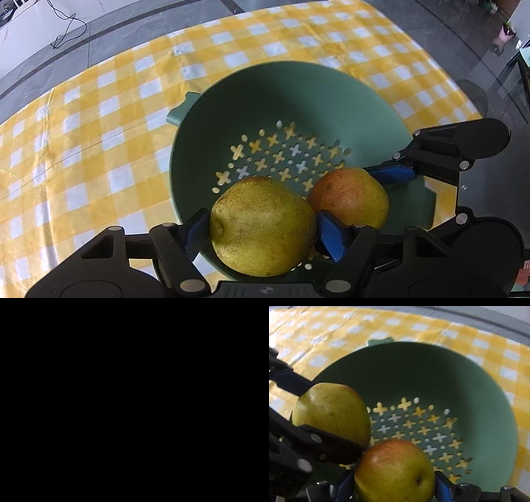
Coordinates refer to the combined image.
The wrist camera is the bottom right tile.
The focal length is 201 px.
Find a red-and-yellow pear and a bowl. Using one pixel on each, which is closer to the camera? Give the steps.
Red-and-yellow pear: at (394, 482), depth ≈ 10.8 cm
Bowl: at (490, 395), depth ≈ 18.3 cm
Comparison: 10.8 < 18.3
Closer: red-and-yellow pear
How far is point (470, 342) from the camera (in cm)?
34.4
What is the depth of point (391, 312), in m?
0.43
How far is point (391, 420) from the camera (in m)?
0.24
